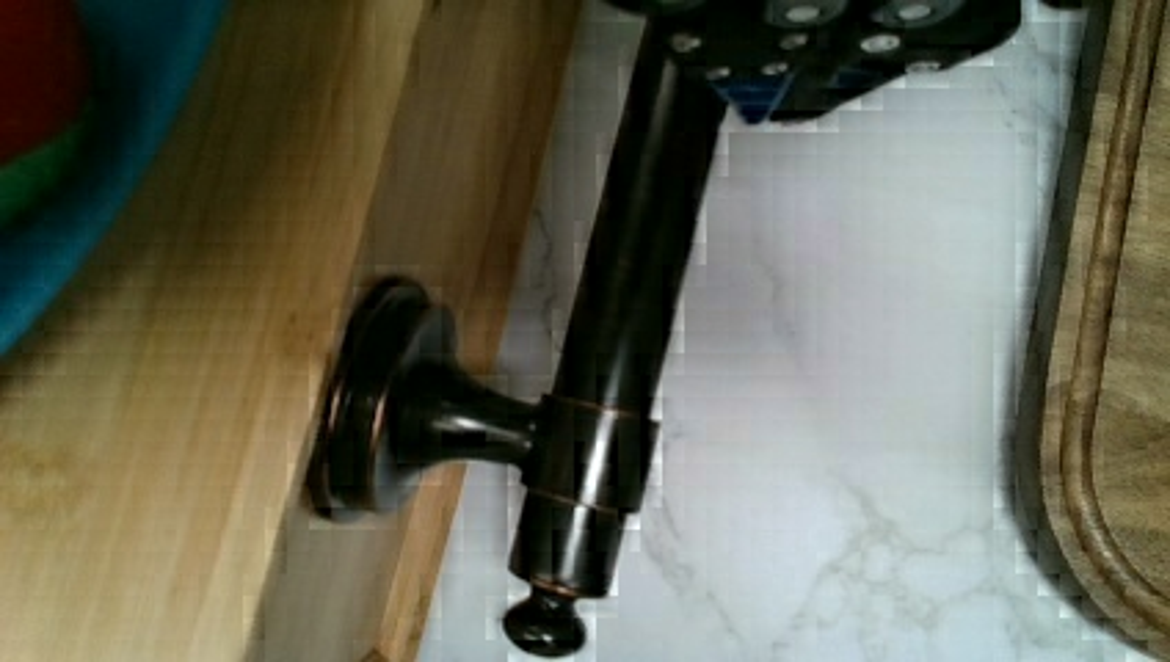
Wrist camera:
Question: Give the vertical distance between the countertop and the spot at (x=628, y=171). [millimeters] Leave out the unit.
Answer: 94

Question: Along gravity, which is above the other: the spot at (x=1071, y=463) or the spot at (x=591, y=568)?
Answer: spot at (x=591, y=568)

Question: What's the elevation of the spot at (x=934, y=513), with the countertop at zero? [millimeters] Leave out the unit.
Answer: 0

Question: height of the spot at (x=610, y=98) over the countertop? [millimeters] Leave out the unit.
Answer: 0

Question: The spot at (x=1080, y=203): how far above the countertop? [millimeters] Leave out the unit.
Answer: 15

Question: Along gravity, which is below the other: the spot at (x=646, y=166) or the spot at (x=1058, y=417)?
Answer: spot at (x=1058, y=417)

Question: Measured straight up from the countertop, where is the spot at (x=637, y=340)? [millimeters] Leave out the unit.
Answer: 92

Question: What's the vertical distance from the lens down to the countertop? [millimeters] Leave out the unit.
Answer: 259

